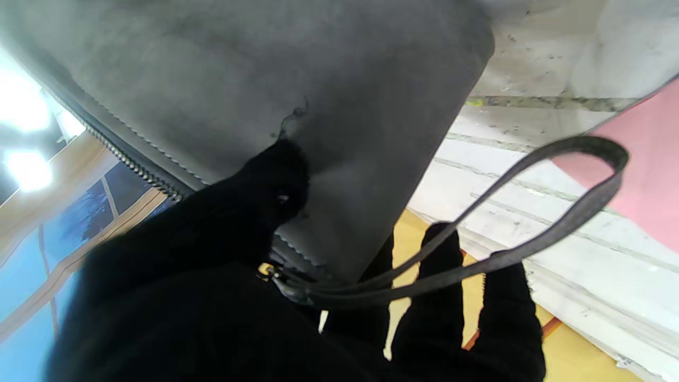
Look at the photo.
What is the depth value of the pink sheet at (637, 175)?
15.8 centimetres.
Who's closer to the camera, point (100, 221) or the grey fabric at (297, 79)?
The grey fabric at (297, 79).
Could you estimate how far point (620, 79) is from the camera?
13.0 centimetres.
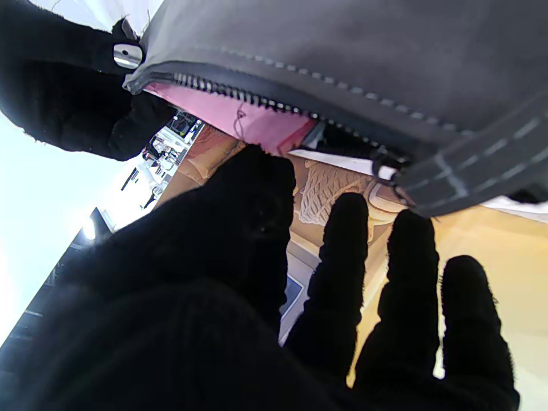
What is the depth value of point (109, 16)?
64.1 centimetres.
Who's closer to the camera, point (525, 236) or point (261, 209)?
Point (261, 209).
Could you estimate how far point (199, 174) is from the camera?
108.3 centimetres.
